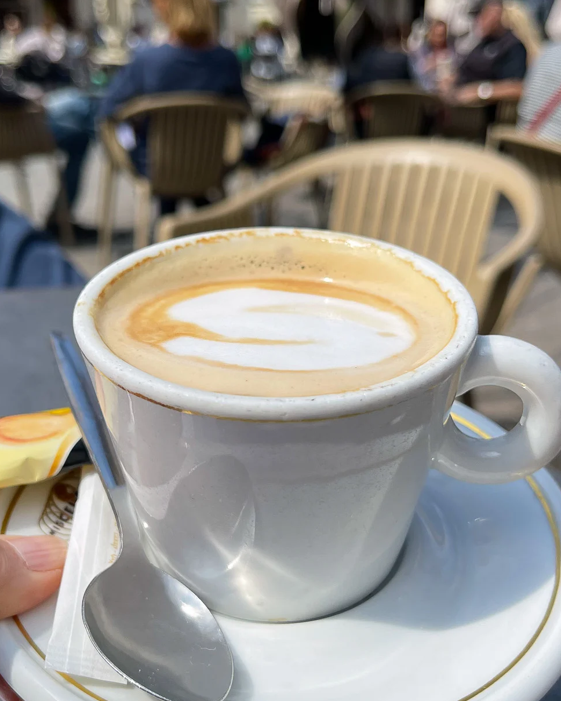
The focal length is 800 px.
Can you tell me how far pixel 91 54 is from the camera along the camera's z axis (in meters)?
16.5

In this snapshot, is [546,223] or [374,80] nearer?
[546,223]

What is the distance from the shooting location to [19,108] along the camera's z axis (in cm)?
435

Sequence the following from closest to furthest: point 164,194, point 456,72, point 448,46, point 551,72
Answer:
point 551,72, point 164,194, point 456,72, point 448,46

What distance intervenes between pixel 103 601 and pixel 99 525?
0.09 meters

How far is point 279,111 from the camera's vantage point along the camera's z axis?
19.0ft

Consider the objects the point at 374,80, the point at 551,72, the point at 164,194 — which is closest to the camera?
the point at 551,72

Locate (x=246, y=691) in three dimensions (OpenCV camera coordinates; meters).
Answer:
(-0.02, 0.18, 0.42)

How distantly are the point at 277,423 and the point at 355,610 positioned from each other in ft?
0.54

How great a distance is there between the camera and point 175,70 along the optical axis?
3904 mm

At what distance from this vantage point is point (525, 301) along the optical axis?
3878mm

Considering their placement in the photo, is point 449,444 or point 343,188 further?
point 343,188

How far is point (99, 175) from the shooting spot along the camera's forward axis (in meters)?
7.03

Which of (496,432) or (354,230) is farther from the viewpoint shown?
(354,230)

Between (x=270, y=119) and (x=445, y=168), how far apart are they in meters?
3.27

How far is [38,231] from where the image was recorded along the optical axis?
1597 millimetres

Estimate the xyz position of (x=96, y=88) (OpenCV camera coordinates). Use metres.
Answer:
(-2.89, -4.12, 12.53)

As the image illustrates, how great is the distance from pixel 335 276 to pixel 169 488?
0.84 feet

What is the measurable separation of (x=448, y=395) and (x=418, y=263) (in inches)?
6.3

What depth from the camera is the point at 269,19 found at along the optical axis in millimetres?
20608

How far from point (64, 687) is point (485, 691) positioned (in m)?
0.22

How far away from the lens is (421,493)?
1.90ft

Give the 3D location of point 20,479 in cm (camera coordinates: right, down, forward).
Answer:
(-18, 9, 55)
